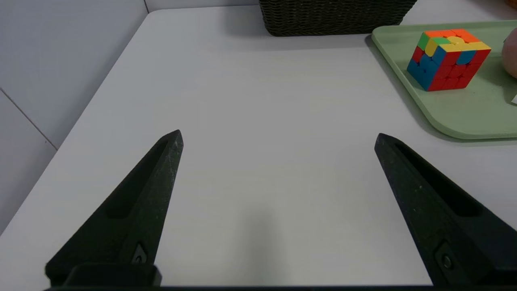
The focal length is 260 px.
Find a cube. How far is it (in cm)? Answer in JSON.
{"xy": [447, 58], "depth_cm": 30.2}
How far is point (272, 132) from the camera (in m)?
0.299
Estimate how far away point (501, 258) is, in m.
0.062
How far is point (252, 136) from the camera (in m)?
0.296
